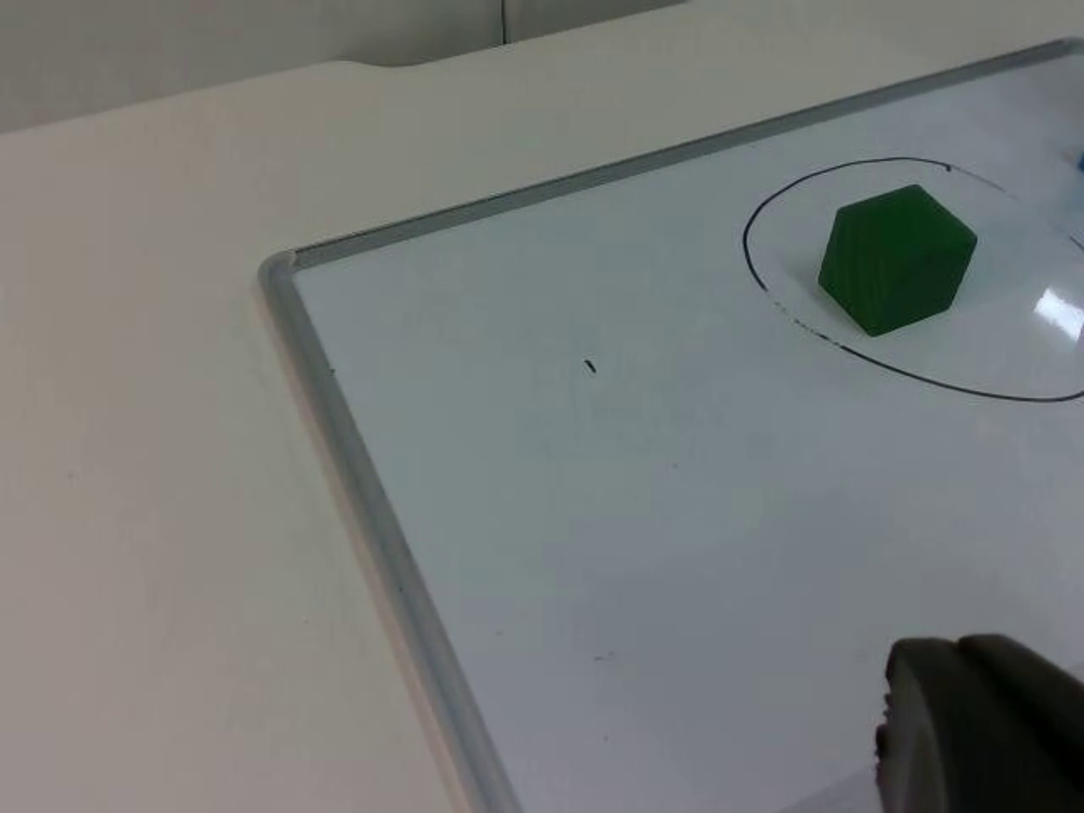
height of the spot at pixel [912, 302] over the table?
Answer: It's 2.2 cm up.
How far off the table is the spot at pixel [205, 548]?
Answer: Its height is 0.0 cm.
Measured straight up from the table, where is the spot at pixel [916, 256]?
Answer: Its height is 5.4 cm.
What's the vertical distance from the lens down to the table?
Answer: The camera is at 37.2 cm.
